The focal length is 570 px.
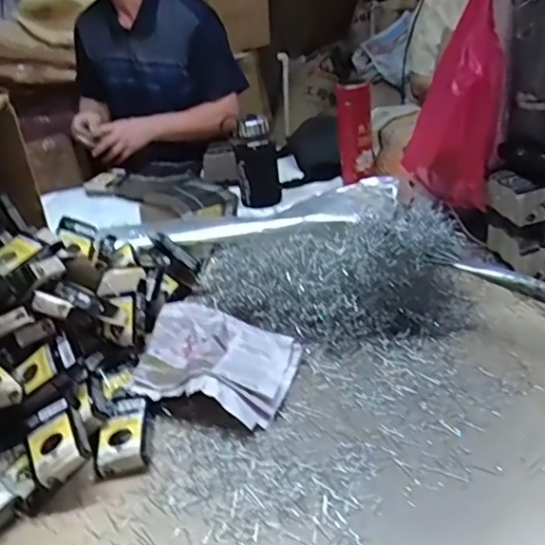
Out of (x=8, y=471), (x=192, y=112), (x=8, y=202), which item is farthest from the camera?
(x=192, y=112)

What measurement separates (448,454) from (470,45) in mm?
549

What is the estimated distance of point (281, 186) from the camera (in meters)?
1.196

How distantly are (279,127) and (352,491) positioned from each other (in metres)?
2.530

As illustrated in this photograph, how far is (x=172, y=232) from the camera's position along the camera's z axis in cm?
103.3

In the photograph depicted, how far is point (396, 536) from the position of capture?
1.687ft

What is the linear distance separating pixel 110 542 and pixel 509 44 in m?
0.792

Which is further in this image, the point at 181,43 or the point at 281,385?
the point at 181,43

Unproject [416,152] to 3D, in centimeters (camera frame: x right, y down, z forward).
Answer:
(23.6, -19.7, 94.0)

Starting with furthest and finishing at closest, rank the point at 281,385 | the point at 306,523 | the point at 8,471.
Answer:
the point at 281,385, the point at 8,471, the point at 306,523

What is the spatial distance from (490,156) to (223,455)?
558 mm

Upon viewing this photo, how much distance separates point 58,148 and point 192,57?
1108 millimetres

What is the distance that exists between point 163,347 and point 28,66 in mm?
1837

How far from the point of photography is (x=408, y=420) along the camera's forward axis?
619mm

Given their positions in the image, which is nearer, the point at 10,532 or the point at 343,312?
the point at 10,532

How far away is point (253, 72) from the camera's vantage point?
8.564ft

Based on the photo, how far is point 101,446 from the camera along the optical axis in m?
0.608

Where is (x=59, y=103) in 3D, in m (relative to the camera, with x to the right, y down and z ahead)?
(-0.797, -0.634, 2.147)

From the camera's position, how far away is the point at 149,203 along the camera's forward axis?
43.18 inches

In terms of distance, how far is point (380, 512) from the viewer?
533 mm

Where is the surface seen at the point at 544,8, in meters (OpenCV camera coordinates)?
(0.368, -0.357, 0.776)

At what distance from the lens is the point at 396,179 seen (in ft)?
3.376

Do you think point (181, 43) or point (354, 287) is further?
point (181, 43)
